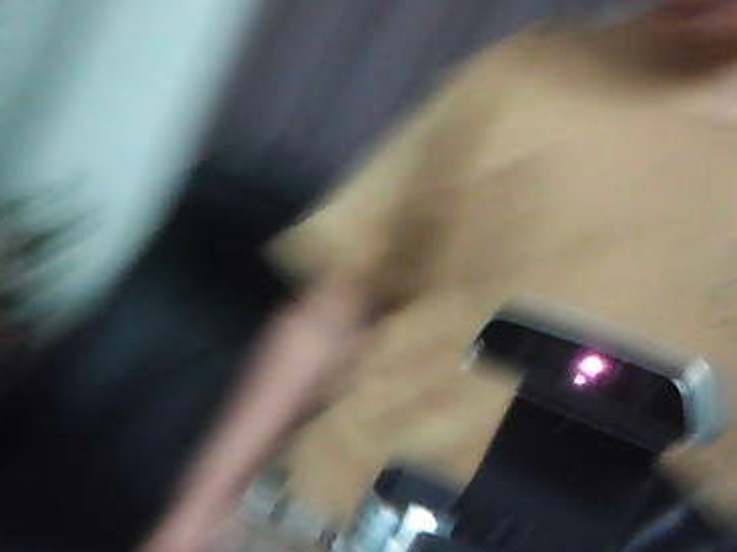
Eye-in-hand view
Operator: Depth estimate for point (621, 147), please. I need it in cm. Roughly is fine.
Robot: 68 cm from the camera.
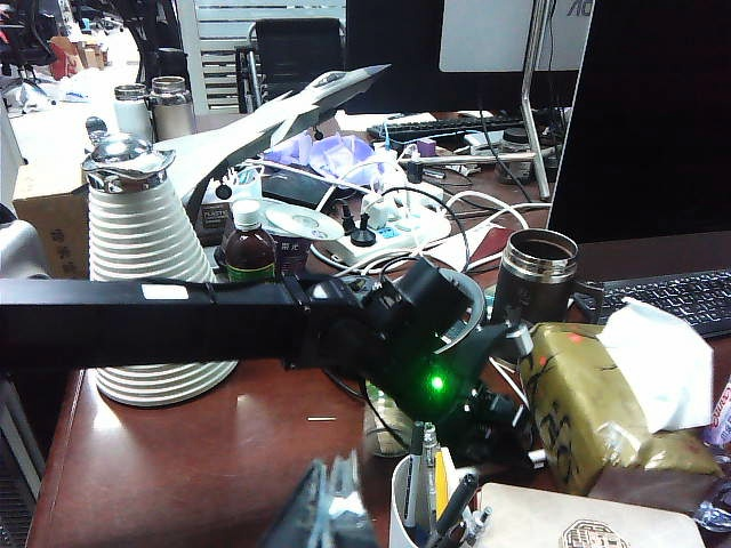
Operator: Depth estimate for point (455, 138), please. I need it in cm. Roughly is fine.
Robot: 131 cm from the camera.
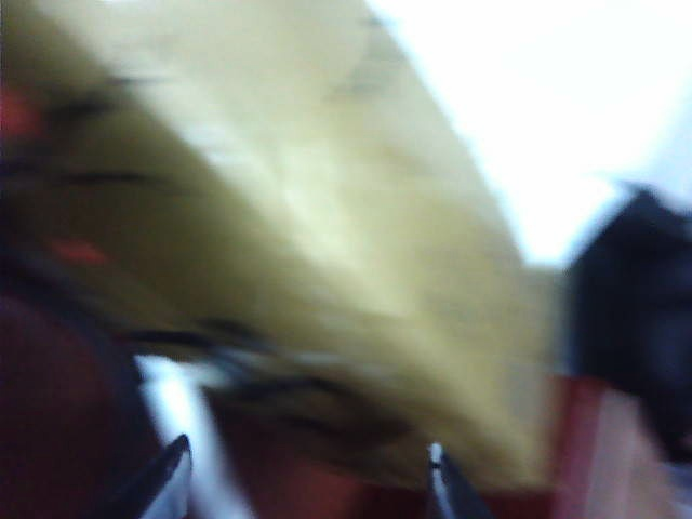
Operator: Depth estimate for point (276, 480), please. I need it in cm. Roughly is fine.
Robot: 17 cm from the camera.
